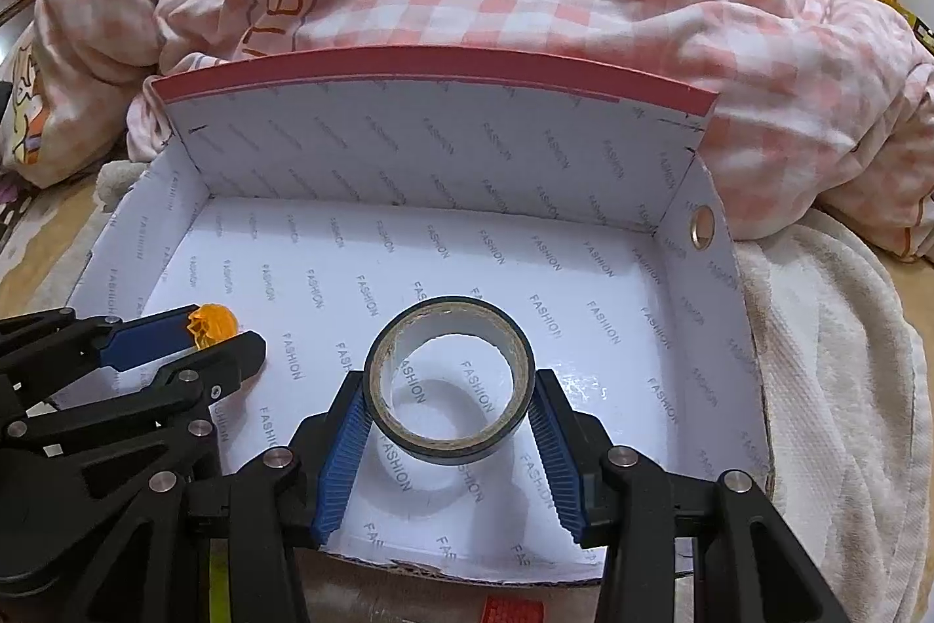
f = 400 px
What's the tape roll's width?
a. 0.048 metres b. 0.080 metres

a

